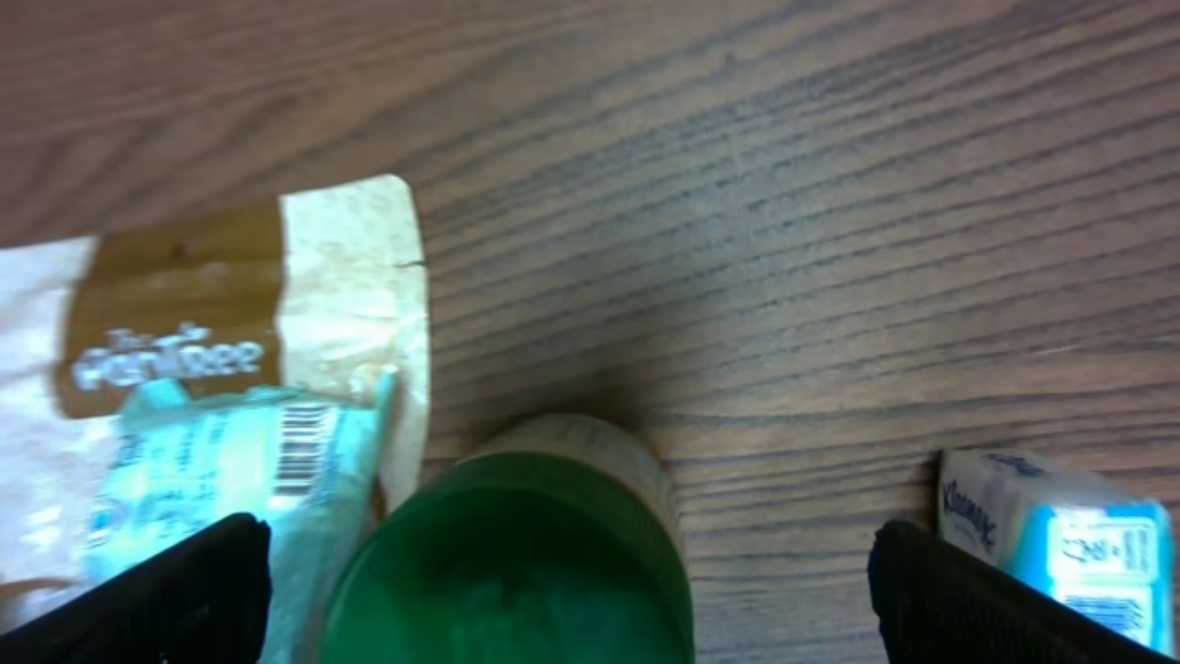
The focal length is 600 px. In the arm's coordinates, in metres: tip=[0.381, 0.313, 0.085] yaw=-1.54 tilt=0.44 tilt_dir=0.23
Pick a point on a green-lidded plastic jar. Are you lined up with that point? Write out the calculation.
Green-lidded plastic jar: pixel (519, 570)
Where the gripper would land: (586, 538)
Gap right in the image: about -0.011 m
Gap up in the image: about -0.007 m
Image right, in the arm's axes = (cos(yaw), sin(yaw)) = (cos(-1.54), sin(-1.54)) = (0.031, -1.000)
Image up, in the arm's axes = (-sin(yaw), cos(yaw)) = (1.000, 0.031)
Move = gap right * image right + gap up * image up = -0.011 * (0.031, -1.000) + (-0.007) * (1.000, 0.031) = (-0.007, 0.011) m
Target = tip + move = (0.381, 0.313) + (-0.007, 0.011) = (0.374, 0.324) m
Length of the move = sqrt((-0.007)^2 + 0.011^2) = 0.013 m
Lined up (within 0.02 m)? 0.013 < 0.02, so yes
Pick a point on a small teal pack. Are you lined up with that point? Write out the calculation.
Small teal pack: pixel (1038, 517)
Where the gripper would land: (586, 538)
Gap right in the image: about 0.092 m
Gap up in the image: about -0.004 m
Image right, in the arm's axes = (cos(yaw), sin(yaw)) = (cos(-1.54), sin(-1.54)) = (0.031, -1.000)
Image up, in the arm's axes = (-sin(yaw), cos(yaw)) = (1.000, 0.031)
Move = gap right * image right + gap up * image up = 0.092 * (0.031, -1.000) + (-0.004) * (1.000, 0.031) = (-0.001, -0.092) m
Target = tip + move = (0.381, 0.313) + (-0.001, -0.092) = (0.380, 0.221) m
Length of the move = sqrt((-0.001)^2 + (-0.092)^2) = 0.092 m
Lined up (within 0.02 m)? 0.092 >= 0.02, so no
